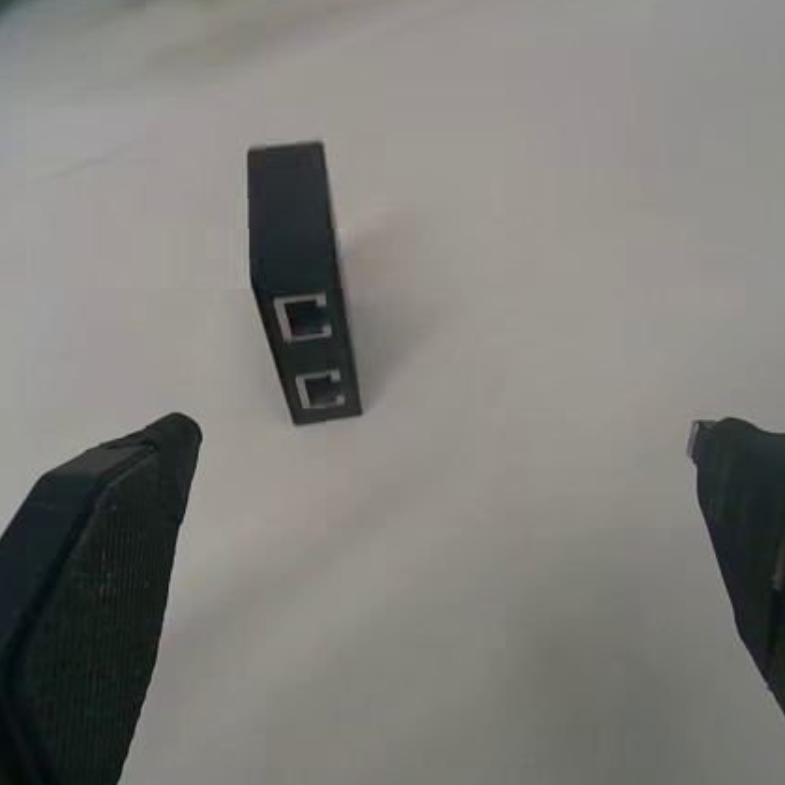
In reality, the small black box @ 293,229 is two centimetres wide.
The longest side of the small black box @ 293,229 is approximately seven centimetres.
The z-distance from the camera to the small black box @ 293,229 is seventeen centimetres.
